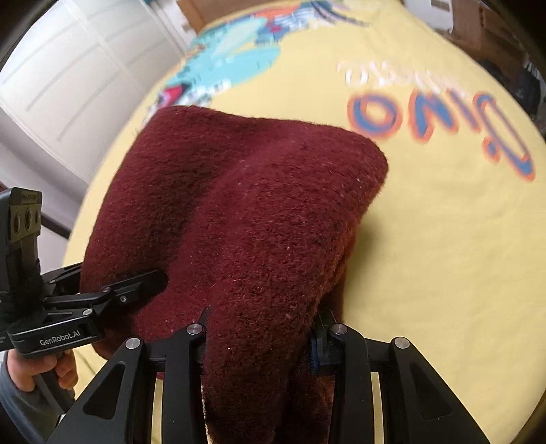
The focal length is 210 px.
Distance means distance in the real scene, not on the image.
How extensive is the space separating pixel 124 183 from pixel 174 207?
5.4cm

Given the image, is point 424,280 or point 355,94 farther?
point 355,94

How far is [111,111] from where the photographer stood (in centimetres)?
80.9

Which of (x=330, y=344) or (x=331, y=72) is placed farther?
(x=331, y=72)

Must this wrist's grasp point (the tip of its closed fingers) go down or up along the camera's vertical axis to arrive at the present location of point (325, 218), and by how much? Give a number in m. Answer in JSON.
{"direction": "up", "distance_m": 0.043}

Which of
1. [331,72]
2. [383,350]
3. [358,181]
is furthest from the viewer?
[331,72]

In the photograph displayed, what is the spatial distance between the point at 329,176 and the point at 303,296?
0.193 ft

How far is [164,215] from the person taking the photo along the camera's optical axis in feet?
0.499

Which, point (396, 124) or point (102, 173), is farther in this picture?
point (102, 173)

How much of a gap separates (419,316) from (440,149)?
7.42 inches

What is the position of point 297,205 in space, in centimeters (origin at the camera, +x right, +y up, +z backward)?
(1.2, 1.2, -9.1)

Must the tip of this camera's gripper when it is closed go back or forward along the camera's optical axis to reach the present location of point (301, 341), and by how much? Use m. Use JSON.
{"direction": "back", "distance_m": 0.054}

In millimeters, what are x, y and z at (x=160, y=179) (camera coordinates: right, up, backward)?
(-90, 44, -153)

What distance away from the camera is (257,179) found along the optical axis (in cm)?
10.7

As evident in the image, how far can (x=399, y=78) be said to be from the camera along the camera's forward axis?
23.7 centimetres

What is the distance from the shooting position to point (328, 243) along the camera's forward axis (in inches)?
3.28

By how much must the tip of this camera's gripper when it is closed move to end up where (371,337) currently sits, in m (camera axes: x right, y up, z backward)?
(0.081, -0.047, -0.012)

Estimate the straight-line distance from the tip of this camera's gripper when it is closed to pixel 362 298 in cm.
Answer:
8.1

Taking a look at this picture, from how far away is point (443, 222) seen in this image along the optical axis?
150 millimetres

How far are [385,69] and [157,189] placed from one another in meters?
0.423

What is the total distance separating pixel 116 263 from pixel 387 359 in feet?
0.623

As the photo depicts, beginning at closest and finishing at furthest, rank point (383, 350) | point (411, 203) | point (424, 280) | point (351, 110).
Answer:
point (383, 350)
point (424, 280)
point (411, 203)
point (351, 110)

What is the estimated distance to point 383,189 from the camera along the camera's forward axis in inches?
7.23

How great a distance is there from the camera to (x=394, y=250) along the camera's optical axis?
0.162m

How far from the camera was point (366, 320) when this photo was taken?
0.147 metres

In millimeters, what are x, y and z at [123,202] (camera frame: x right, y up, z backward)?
(-122, 26, -143)

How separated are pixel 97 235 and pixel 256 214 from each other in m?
0.154
